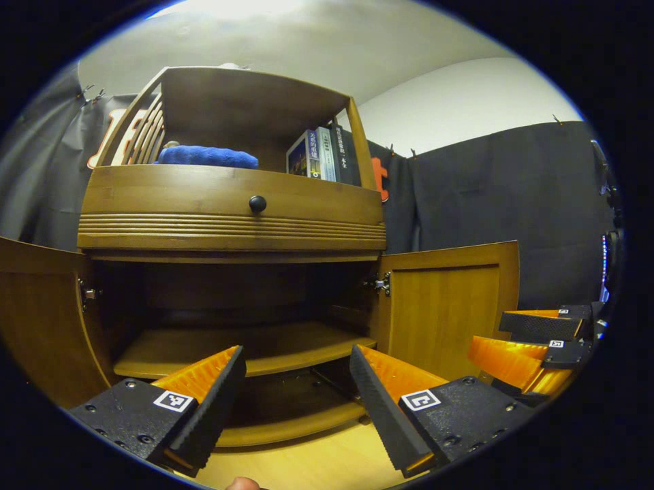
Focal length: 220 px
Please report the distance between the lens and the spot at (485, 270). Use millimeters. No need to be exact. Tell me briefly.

Somewhere near 255 mm.

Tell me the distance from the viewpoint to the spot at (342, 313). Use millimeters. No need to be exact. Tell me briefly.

Close to 523 mm.

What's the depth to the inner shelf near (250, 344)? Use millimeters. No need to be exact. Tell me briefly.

399 mm, roughly.

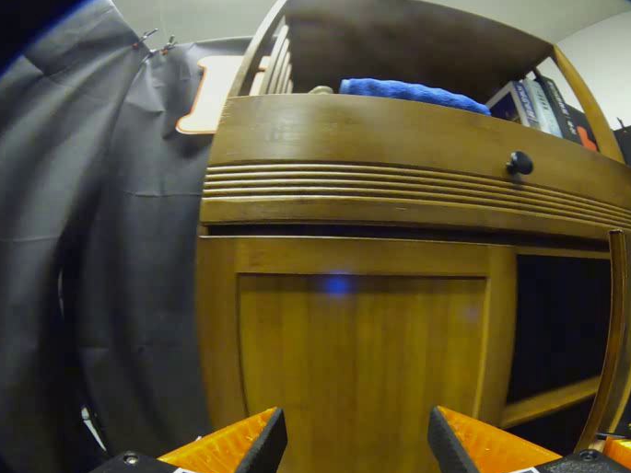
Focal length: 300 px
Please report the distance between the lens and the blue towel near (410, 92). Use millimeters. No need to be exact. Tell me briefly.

Somewhere near 273 mm.

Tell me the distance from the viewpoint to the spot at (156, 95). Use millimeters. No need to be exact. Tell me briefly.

Close to 602 mm.

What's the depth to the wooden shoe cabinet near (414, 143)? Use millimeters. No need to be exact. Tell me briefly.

230 mm, roughly.

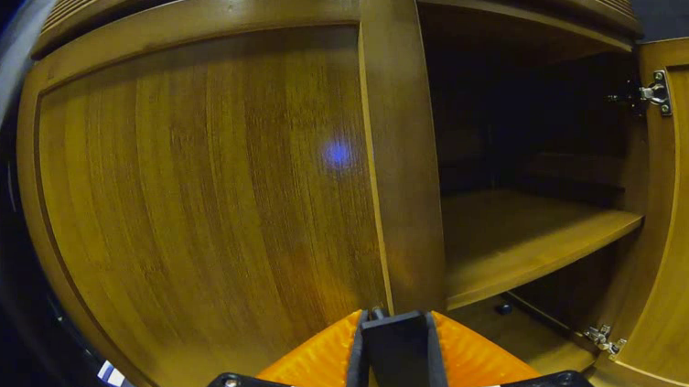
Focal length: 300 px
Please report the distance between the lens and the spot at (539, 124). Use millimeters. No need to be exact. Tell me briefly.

Somewhere near 328 mm.

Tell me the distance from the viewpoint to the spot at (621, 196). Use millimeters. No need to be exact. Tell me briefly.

Close to 214 mm.

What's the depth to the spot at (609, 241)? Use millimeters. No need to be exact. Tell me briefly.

187 mm, roughly.

